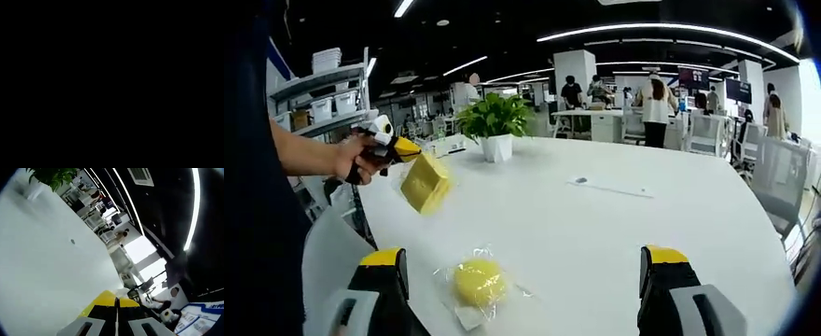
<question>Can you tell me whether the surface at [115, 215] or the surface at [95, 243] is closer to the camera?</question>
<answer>The surface at [95, 243].</answer>
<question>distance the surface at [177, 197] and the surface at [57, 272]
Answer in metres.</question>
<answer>Around 2.56 m.</answer>
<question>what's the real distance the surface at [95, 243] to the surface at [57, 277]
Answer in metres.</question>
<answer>Around 0.70 m.</answer>
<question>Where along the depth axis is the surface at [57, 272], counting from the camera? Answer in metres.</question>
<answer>Around 0.28 m.</answer>
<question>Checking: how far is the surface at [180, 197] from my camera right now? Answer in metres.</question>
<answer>Around 1.28 m.</answer>
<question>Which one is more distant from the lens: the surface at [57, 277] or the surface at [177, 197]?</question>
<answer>The surface at [177, 197].</answer>
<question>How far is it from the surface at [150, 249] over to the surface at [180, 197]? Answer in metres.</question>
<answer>Around 4.10 m.</answer>
